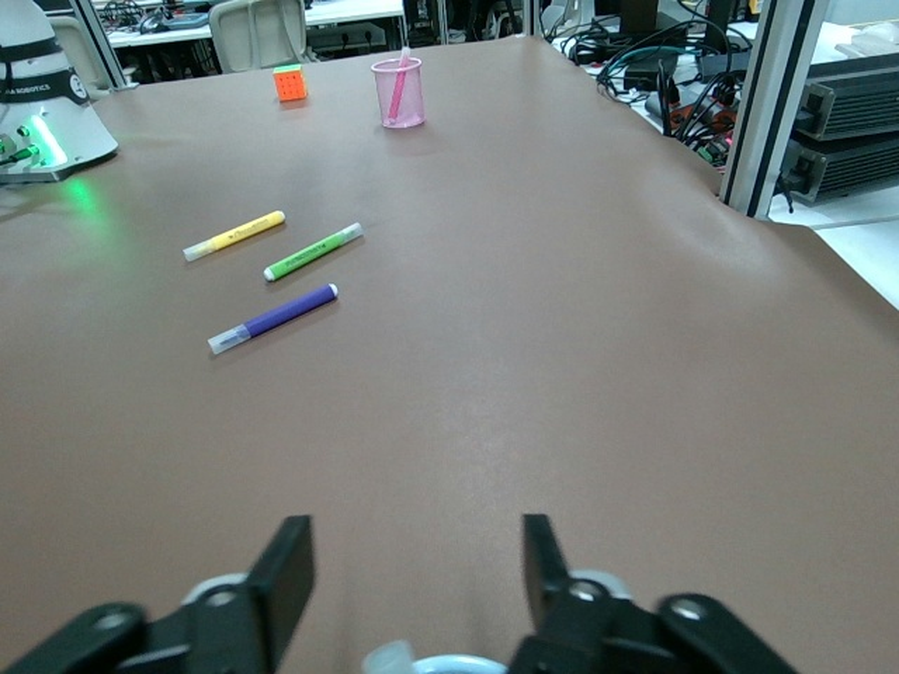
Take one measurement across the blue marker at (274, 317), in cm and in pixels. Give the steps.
Actual span ≈ 12.9 cm
Opposite edges: (211, 347), (336, 289)
Span in the image = sqrt((336 - 211)^2 + (347 - 289)^2) = 138 px
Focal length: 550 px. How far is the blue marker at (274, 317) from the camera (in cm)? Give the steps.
Depth = focal length * actual span / span in the image = 550 * 12.9 / 138 = 51.4 cm
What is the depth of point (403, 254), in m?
0.609
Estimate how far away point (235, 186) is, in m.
0.827
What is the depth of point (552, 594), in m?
0.114
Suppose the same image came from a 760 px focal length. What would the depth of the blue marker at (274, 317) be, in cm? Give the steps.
Depth = focal length * actual span / span in the image = 760 * 12.9 / 138 = 71.0 cm
